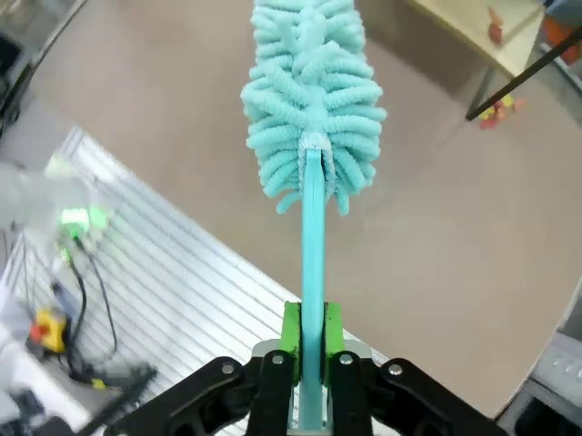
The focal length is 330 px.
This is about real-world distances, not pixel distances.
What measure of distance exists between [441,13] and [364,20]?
18.6 cm

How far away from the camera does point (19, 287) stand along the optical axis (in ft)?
2.122

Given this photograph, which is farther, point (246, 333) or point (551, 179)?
point (246, 333)

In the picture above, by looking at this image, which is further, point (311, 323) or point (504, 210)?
point (504, 210)

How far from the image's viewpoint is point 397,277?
45.2 cm

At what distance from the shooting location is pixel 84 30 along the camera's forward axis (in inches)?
21.85

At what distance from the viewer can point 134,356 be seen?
2.092 feet

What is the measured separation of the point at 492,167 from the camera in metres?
0.426

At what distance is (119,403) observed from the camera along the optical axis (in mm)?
553

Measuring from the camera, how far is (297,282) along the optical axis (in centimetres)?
47.8

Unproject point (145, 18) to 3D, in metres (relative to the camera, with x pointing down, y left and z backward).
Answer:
(-0.412, 0.269, -0.525)

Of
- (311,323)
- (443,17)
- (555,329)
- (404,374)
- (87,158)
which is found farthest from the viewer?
(87,158)

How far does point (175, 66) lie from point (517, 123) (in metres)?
0.582

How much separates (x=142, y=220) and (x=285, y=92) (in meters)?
0.581

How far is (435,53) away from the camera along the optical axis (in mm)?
439

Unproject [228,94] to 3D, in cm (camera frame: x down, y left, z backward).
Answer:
(-21.2, 8.5, -49.5)

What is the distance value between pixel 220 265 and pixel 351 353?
0.535 m

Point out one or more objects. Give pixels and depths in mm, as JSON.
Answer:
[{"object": "handle", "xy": [311, 273], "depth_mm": 128}]
